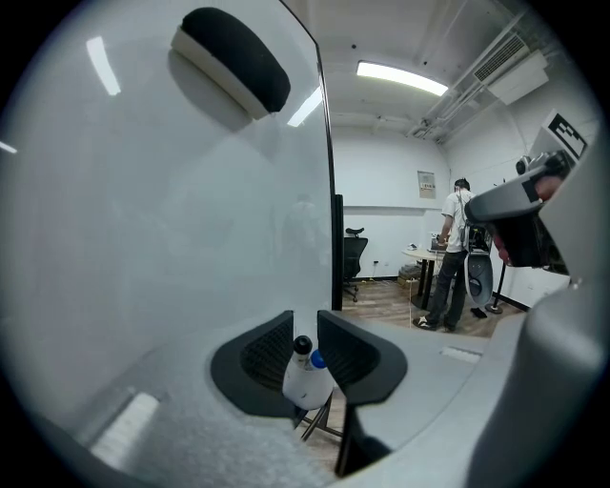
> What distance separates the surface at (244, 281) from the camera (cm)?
~11.8 cm.
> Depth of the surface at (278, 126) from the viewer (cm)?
~14.6 cm.
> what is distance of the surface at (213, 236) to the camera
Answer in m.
~0.094 m.
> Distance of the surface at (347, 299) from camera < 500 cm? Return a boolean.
True
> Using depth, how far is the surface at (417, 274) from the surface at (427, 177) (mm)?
~2009 mm.
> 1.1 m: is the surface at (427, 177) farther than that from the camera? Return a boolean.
True
